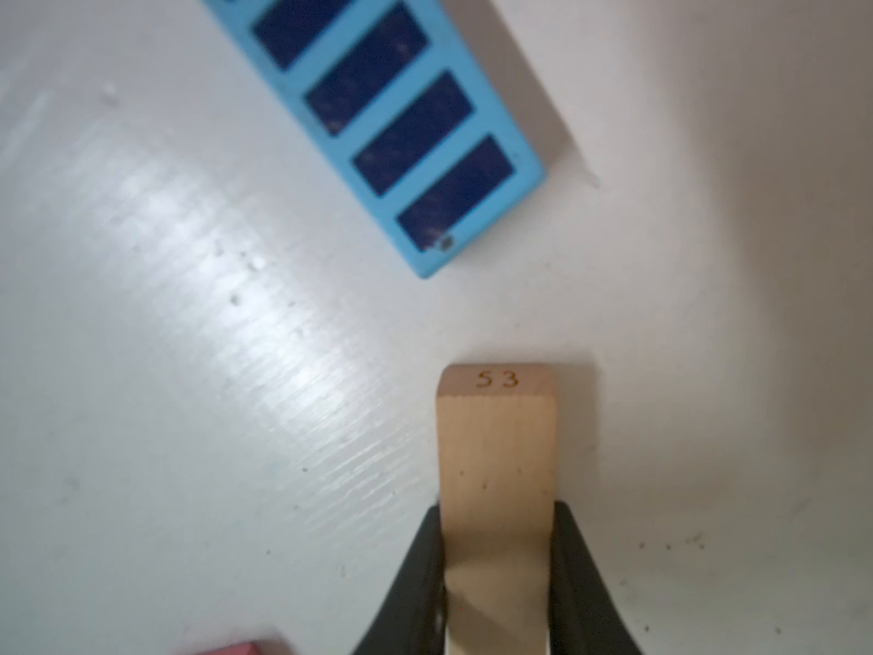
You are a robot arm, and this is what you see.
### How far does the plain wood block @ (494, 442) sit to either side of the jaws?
right 0.001 m

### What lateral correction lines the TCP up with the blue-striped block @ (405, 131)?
left 0.014 m

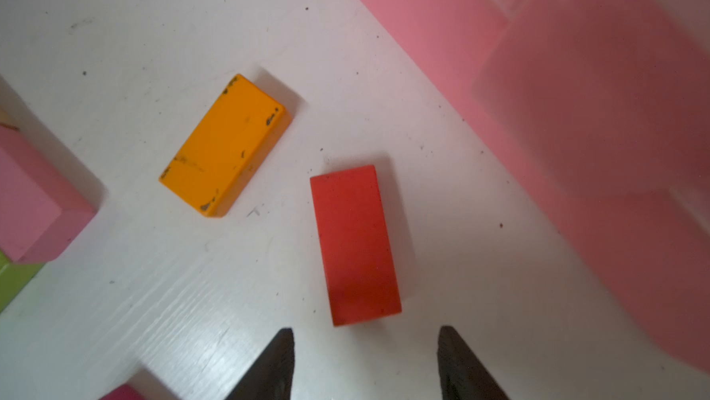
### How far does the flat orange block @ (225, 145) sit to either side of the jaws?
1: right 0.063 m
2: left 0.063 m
2

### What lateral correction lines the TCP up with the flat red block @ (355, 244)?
left 0.004 m

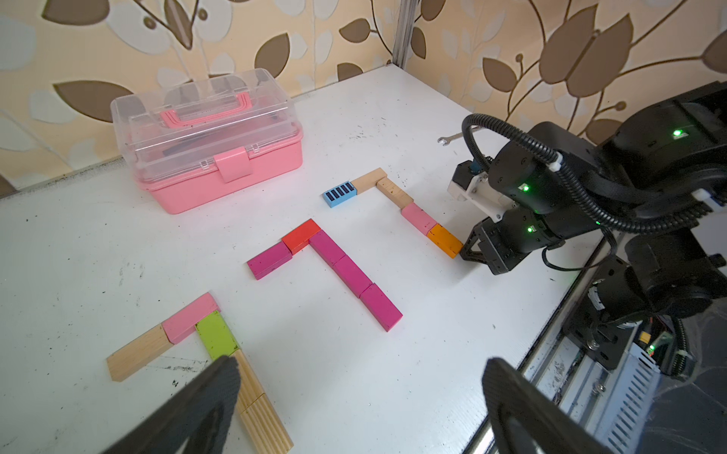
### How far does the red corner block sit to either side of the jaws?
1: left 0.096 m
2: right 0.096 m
1

